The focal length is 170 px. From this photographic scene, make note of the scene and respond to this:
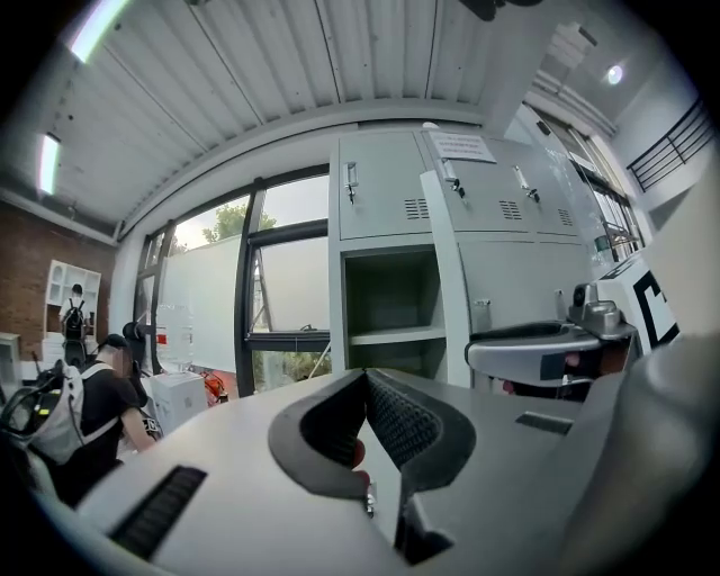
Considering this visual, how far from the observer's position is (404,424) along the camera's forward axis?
0.202 ft

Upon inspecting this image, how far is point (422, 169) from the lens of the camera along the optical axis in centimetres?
42.2

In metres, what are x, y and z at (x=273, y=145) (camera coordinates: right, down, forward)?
(-0.741, -1.195, 1.095)

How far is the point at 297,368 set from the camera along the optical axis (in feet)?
3.956

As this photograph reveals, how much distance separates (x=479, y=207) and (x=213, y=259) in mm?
1997

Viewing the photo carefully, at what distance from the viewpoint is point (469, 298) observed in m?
0.348

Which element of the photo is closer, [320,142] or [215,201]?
[320,142]

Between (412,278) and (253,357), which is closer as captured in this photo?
(412,278)

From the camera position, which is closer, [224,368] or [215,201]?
[224,368]

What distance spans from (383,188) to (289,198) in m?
1.324

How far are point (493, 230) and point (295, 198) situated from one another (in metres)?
1.532

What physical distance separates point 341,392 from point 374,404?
0.024 meters

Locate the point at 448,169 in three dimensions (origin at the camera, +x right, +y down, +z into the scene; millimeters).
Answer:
(258, -350, 414)

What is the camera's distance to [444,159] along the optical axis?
0.421 metres

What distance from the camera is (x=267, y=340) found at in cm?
109.2

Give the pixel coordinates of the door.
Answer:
(444, 281)

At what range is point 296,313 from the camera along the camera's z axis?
1.277m

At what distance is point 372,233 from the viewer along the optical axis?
400 mm
